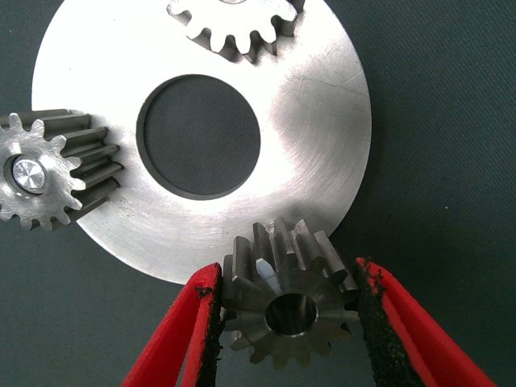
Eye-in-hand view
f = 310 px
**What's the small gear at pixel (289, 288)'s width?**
3.7 centimetres

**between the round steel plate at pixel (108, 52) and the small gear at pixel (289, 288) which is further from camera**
the round steel plate

